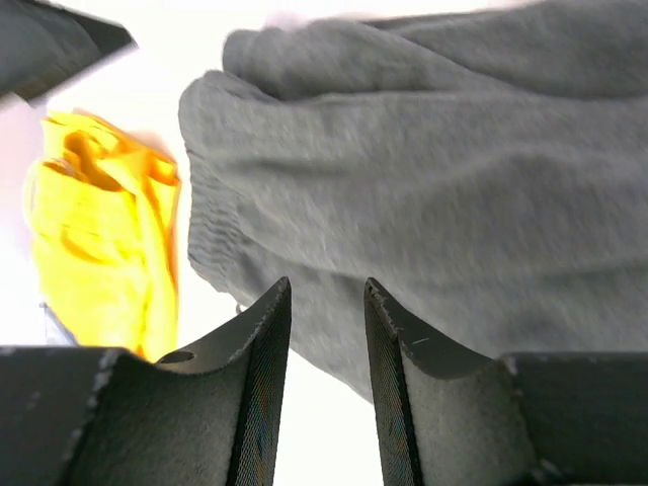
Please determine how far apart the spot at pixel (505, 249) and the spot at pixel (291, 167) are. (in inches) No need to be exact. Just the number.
4

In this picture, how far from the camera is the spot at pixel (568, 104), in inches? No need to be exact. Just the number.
7

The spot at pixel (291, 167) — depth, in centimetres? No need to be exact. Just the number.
21

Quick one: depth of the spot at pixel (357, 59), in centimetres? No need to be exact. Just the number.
21

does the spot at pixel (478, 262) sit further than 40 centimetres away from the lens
Nope

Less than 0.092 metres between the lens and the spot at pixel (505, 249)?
Nope

